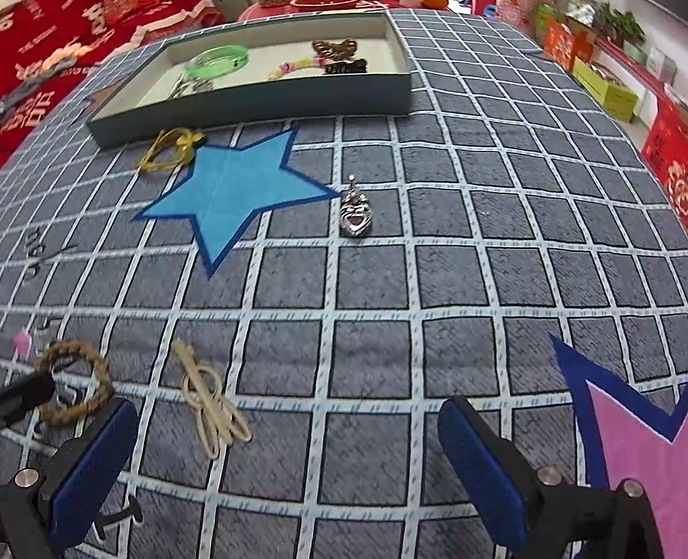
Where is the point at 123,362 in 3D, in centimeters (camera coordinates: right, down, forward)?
(-10.7, 4.1, 14.9)

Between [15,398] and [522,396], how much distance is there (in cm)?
22.4

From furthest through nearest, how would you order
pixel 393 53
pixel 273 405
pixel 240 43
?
pixel 240 43
pixel 393 53
pixel 273 405

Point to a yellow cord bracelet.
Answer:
[171, 149]

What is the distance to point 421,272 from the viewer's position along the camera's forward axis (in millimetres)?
171

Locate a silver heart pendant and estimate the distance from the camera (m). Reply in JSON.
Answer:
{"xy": [356, 210], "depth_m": 0.192}

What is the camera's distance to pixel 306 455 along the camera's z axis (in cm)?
12.5

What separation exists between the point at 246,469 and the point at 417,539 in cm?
7.2

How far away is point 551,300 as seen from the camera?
0.159m

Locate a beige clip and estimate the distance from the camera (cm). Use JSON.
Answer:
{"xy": [212, 404], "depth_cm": 13.5}

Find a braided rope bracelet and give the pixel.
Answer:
(76, 381)

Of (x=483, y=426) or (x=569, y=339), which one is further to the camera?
(x=569, y=339)

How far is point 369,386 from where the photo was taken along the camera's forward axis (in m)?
0.140

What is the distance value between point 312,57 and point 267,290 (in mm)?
289

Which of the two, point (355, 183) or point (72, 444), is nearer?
point (72, 444)

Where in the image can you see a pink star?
[662,442]

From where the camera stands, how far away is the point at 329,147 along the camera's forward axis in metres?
0.231

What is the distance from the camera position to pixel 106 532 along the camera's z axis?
0.329ft

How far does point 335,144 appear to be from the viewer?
0.763ft

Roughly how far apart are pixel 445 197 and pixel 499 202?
0.113ft

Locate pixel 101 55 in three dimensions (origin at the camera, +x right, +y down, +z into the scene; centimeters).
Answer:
(-91.0, -93.1, 97.0)

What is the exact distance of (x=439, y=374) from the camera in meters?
0.141

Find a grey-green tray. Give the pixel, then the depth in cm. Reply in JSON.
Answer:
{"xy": [249, 103], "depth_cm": 24.5}
